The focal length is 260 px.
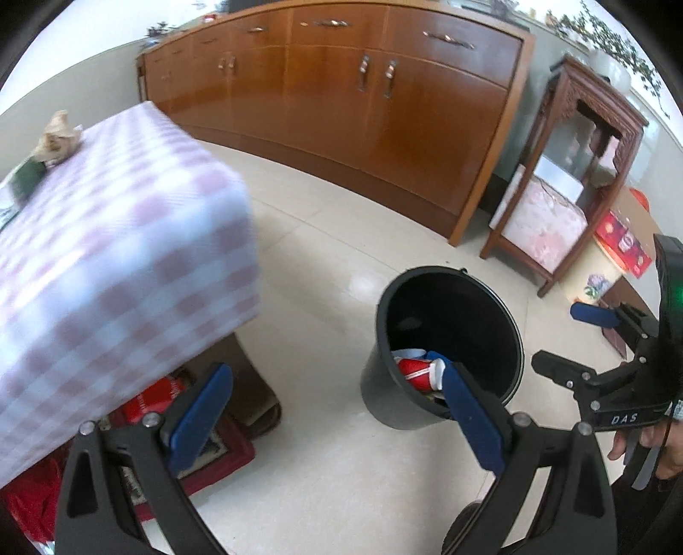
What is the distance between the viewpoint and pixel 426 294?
0.425 metres

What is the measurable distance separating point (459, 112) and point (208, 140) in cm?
133.2

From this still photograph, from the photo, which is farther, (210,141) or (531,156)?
(210,141)

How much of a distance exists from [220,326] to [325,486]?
40.2 cm

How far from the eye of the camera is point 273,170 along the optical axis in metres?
1.016

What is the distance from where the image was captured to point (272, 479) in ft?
1.214

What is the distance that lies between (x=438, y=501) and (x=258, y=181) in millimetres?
1153

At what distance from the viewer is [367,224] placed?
83.0 cm

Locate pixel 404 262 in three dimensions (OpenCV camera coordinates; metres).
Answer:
(0.206, -0.083, 0.740)

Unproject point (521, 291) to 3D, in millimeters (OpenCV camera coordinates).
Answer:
(649, 3, 733)

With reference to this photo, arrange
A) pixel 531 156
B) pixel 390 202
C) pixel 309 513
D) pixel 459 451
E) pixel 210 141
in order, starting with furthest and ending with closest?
pixel 210 141 > pixel 390 202 > pixel 531 156 > pixel 459 451 > pixel 309 513

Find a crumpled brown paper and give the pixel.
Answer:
(58,137)

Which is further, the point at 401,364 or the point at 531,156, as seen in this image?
the point at 531,156

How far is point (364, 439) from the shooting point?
0.436m

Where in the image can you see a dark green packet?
(27, 177)

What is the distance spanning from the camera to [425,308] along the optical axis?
17.76 inches

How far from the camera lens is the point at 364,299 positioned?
25.23 inches

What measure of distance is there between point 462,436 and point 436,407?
0.990ft

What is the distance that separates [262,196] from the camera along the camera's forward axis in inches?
34.61
